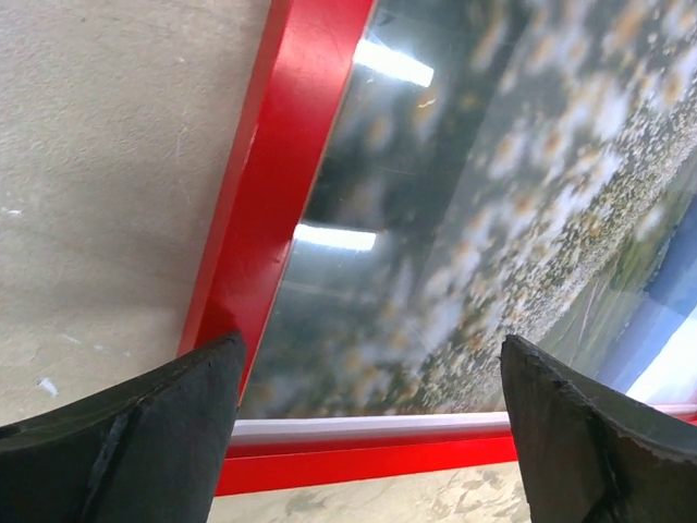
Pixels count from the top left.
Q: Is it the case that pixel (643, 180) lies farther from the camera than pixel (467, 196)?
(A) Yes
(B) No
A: (A)
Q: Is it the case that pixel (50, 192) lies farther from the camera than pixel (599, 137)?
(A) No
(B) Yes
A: (A)
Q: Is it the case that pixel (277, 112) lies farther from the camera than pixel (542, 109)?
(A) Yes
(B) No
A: (B)
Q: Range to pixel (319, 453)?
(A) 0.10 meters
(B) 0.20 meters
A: (B)
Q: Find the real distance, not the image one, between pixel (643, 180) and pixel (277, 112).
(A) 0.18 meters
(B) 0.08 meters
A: (A)
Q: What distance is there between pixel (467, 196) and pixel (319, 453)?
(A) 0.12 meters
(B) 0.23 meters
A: (A)
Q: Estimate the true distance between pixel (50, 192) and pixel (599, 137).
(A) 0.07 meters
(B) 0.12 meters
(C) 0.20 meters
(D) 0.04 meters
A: (C)
